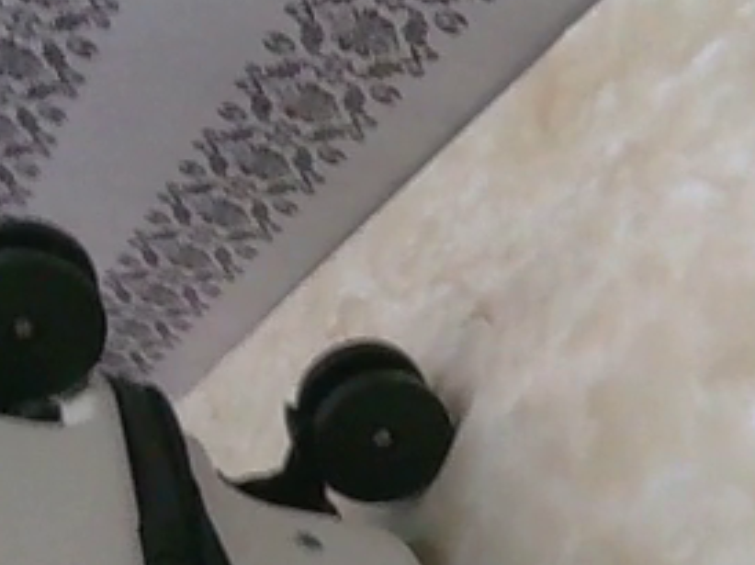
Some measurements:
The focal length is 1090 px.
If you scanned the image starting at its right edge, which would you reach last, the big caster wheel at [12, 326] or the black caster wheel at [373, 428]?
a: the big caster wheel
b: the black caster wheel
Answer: a
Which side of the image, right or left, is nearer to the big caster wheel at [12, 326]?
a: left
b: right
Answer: a
